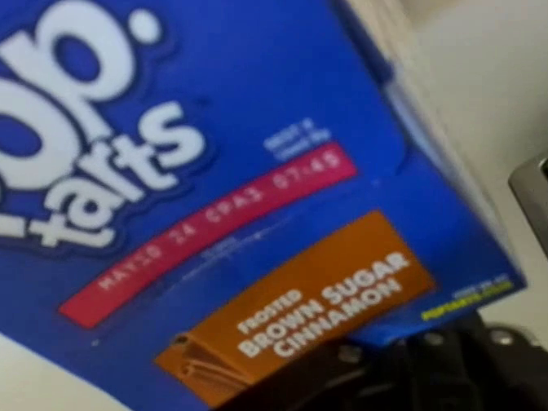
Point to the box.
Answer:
(227, 120)

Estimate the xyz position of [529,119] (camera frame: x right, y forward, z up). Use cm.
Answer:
(10.7, 24.5, 3.6)

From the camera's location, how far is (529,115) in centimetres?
24.4

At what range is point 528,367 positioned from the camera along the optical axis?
0.359 feet

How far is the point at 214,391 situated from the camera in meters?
0.13

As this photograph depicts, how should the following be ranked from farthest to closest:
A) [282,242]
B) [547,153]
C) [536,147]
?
[536,147], [547,153], [282,242]

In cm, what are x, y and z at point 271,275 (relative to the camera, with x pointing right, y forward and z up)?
(0.0, 11.3, -1.3)

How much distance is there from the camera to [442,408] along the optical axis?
92mm

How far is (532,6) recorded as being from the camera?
218 millimetres

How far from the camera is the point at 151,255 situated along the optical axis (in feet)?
0.36

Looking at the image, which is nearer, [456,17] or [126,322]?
[126,322]

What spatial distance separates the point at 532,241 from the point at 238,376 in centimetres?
20.1

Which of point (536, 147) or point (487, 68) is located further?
point (536, 147)

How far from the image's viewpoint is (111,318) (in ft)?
0.38

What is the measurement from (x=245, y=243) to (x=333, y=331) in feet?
0.09

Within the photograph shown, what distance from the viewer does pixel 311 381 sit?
0.358 ft

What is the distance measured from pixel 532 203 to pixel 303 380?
0.14 metres
